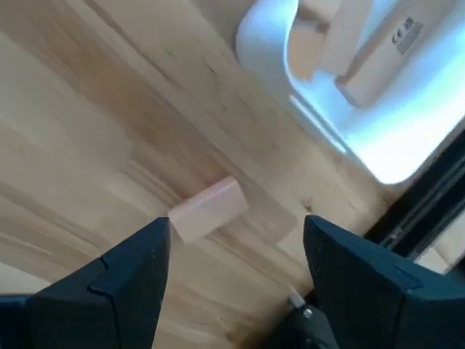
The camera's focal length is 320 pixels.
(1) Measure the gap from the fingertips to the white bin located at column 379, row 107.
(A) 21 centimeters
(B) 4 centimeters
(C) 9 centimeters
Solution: A
